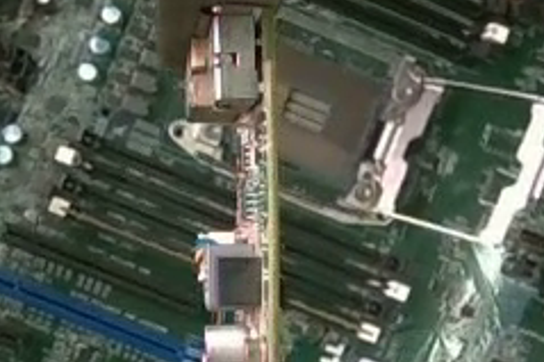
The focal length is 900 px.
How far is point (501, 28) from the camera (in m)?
0.370
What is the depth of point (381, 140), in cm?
38.3
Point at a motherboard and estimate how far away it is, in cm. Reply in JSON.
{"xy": [463, 137], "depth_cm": 38.9}
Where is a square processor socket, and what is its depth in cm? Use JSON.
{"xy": [326, 103], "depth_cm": 38.5}
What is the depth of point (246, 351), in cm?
14.6
